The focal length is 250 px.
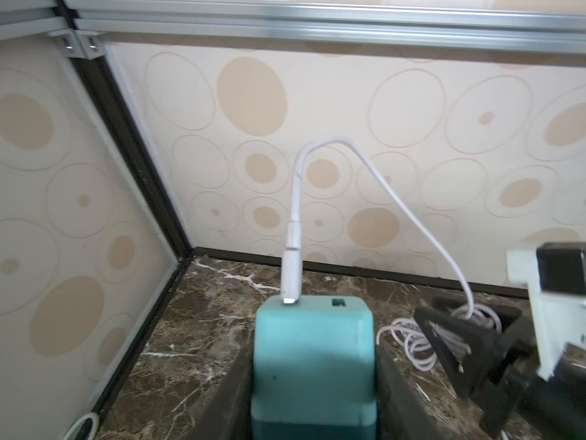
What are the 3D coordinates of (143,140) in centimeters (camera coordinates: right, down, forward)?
(-25.7, -12.9, 45.0)

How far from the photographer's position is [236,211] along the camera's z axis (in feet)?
1.746

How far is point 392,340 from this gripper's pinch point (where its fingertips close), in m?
0.414

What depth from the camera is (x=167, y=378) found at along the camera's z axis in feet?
1.362

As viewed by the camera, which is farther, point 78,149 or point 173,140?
point 173,140

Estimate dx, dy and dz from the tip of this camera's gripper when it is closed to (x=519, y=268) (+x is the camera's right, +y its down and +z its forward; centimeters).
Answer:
(17.1, -1.6, 8.5)

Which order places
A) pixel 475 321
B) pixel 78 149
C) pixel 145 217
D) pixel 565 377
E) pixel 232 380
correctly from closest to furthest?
pixel 232 380, pixel 565 377, pixel 475 321, pixel 78 149, pixel 145 217

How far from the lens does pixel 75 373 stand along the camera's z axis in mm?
411

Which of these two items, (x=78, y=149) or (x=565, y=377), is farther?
(x=78, y=149)

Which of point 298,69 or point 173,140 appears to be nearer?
point 298,69

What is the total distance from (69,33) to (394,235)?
0.569 m

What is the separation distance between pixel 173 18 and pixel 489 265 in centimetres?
67.5

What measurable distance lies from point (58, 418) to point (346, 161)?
57.1cm

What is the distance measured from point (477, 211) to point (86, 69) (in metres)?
0.645

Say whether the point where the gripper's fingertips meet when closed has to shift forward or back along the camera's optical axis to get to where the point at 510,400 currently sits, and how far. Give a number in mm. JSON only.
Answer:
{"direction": "forward", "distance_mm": 76}

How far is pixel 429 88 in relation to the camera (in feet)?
1.030

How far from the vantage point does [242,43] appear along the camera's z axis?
32.6 cm

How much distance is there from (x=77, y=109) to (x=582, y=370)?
2.040ft

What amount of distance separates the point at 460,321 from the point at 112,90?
0.527m

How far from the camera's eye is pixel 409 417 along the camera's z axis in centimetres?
5.9

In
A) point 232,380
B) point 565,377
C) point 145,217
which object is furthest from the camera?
point 145,217

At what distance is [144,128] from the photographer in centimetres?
44.0

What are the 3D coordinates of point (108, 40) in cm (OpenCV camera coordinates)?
(-24.9, -23.0, 35.7)

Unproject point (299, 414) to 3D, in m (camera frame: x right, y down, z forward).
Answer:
(0.002, 0.056, 0.076)

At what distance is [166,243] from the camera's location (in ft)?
1.925

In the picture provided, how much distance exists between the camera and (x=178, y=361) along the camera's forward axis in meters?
0.432

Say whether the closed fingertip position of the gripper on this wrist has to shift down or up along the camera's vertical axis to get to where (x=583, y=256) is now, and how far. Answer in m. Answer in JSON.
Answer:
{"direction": "up", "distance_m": 0.028}
